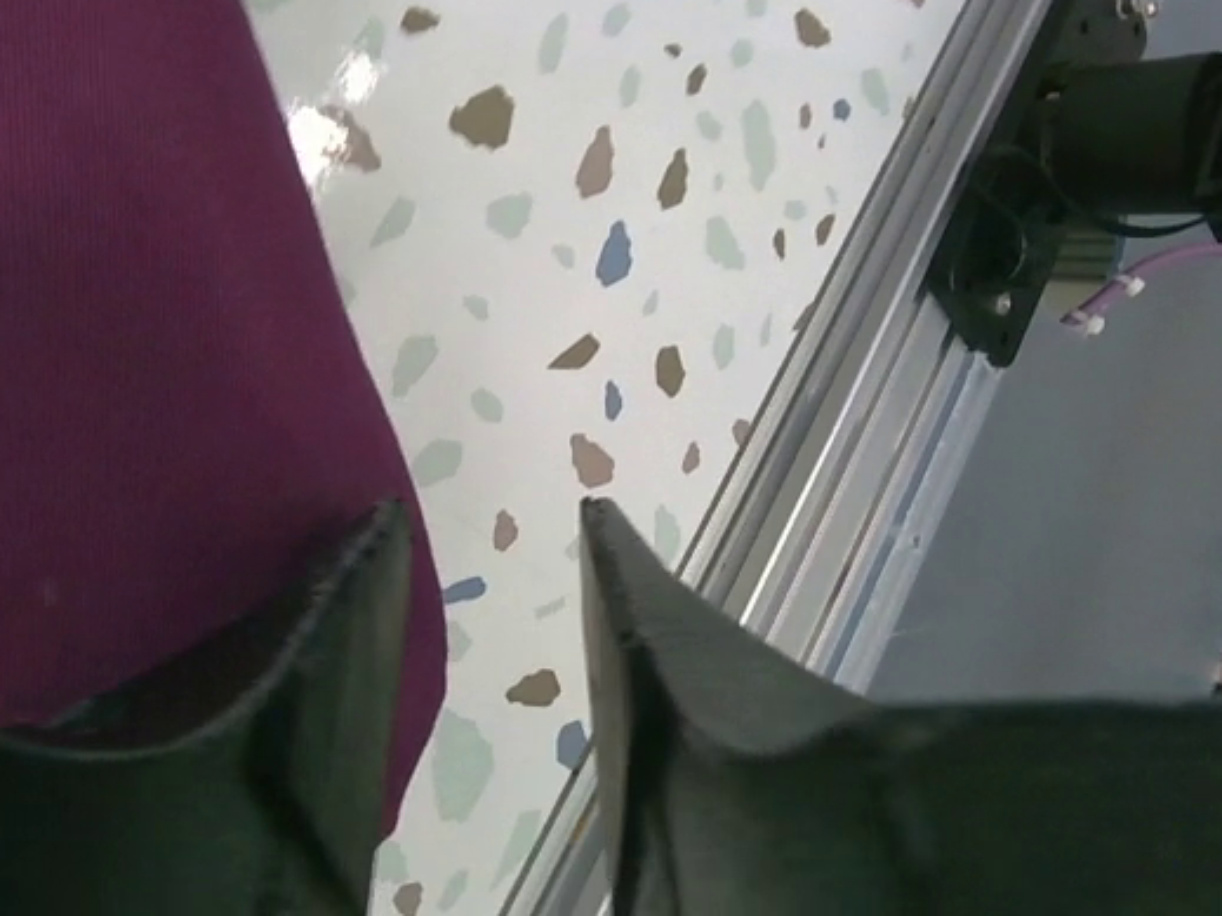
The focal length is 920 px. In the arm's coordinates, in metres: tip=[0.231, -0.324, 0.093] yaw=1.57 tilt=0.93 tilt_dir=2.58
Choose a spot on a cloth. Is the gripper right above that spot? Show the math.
Cloth: pixel (85, 420)
Going straight down, the gripper lands at: (325, 442)
Gap right in the picture ≈ -0.051 m
Gap up in the picture ≈ 0.012 m
Picture right, in the arm's axes = (cos(yaw), sin(yaw)) = (cos(1.57), sin(1.57)) = (0.001, 1.000)
Picture up, in the arm's axes = (-sin(yaw), cos(yaw)) = (-1.000, 0.001)
Move = gap right × picture right + gap up × picture up = -0.051 × (0.001, 1.000) + 0.012 × (-1.000, 0.001) = (-0.012, -0.051) m
Goal = tip + move = (0.231, -0.324) + (-0.012, -0.051) = (0.219, -0.375) m
Length of the move = √((-0.012)² + (-0.051)²) = 0.052 m
Lined up (within 0.02 m)? 0.052 ≥ 0.02, so no
